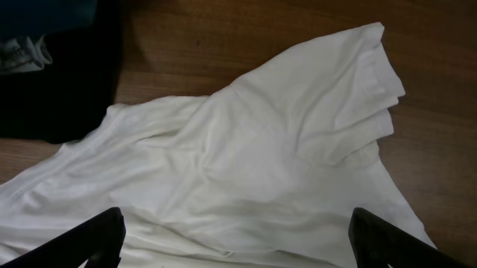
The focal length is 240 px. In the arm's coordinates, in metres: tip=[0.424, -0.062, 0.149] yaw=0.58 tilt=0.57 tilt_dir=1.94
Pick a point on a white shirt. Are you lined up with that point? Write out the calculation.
White shirt: at (237, 171)
Spot straight below the gripper: (216, 181)
Gap right in the image ≈ 0.022 m
Gap up in the image ≈ 0.011 m
Image right, in the arm's axes = (cos(yaw), sin(yaw)) = (cos(0.58), sin(0.58)) = (0.836, 0.548)
Image up, in the arm's axes = (-sin(yaw), cos(yaw)) = (-0.548, 0.836)
Move = gap right · image right + gap up · image up = 0.022 · (0.836, 0.548) + 0.011 · (-0.548, 0.836) = (0.012, 0.021) m
New position = tip + move = (0.424, -0.062) + (0.012, 0.021) = (0.436, -0.041) m
Distance to move = √(0.012² + 0.021²) = 0.024 m
Lined up (within 0.02 m)? 0.024 ≥ 0.02, so no
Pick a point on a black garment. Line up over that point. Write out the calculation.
Black garment: at (57, 97)
Spot straight below the gripper: (216, 181)
Gap right in the image ≈ -0.140 m
Gap up in the image ≈ 0.075 m
Image right, in the arm's axes = (cos(yaw), sin(yaw)) = (cos(0.58), sin(0.58)) = (0.836, 0.548)
Image up, in the arm's axes = (-sin(yaw), cos(yaw)) = (-0.548, 0.836)
Move = gap right · image right + gap up · image up = -0.140 · (0.836, 0.548) + 0.075 · (-0.548, 0.836) = (-0.158, -0.014) m
New position = tip + move = (0.424, -0.062) + (-0.158, -0.014) = (0.266, -0.076) m
Distance to move = √((-0.158)² + (-0.014)²) = 0.159 m
Lined up before moving (within 0.02 m)? 0.159 ≥ 0.02, so no
